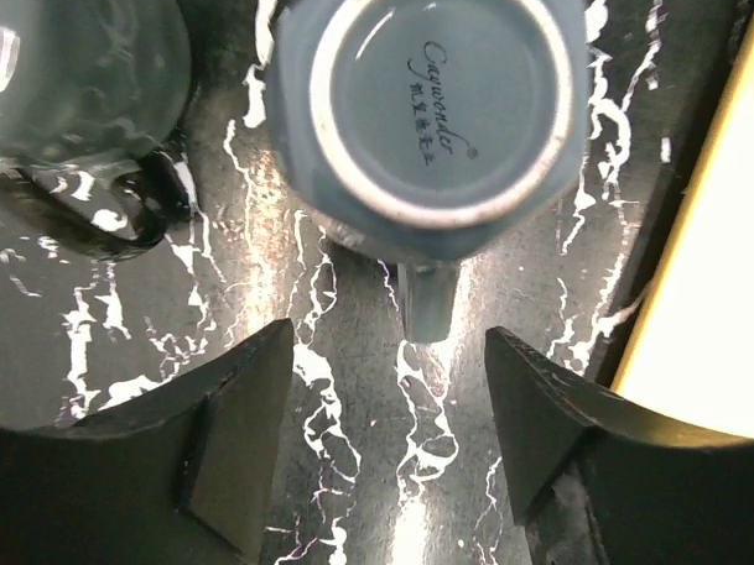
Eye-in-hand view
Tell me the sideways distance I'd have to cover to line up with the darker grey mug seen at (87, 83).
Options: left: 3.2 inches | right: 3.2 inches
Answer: left: 3.2 inches
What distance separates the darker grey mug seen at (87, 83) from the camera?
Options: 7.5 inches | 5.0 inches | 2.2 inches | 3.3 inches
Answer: 5.0 inches
